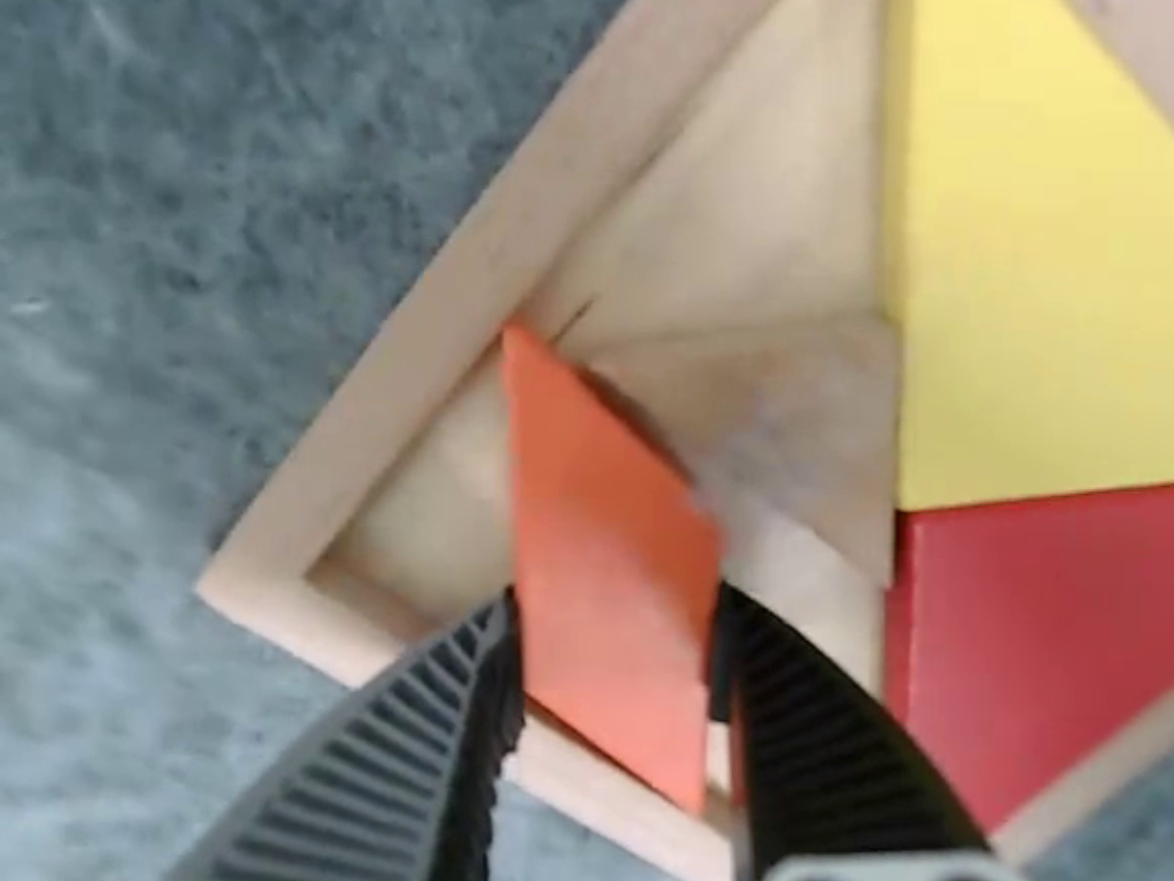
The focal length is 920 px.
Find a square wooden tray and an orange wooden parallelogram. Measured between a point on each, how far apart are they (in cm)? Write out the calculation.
Square wooden tray: pixel (418, 308), depth: about 9.5 cm
Orange wooden parallelogram: pixel (596, 533), depth: about 10.7 cm
Difference in the image plane: about 3.0 cm
Depth difference = 10.7 - 9.5 = 1.2 cm
Distance = sqrt(difference in the image plane^2 + depth difference^2) = sqrt(3.0^2 + 1.2^2) = 3.2 cm
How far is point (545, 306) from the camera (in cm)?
9.9
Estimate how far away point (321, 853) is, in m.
0.08
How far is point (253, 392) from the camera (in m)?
0.10
